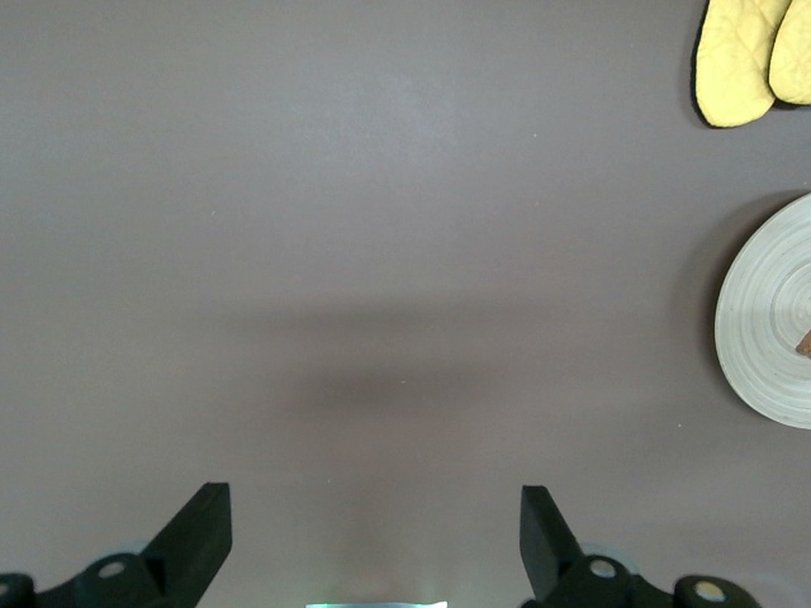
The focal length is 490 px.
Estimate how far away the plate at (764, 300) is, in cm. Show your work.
Real size ≈ 22.9 cm
Edges: (762, 224), (762, 413)
Size in the image = 413 - 224 = 189 px
Depth = focal length * real size / size in the image = 490 * 22.9 / 189 = 59.4 cm
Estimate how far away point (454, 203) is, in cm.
55.9
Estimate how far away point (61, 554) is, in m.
0.638
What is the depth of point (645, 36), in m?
0.528
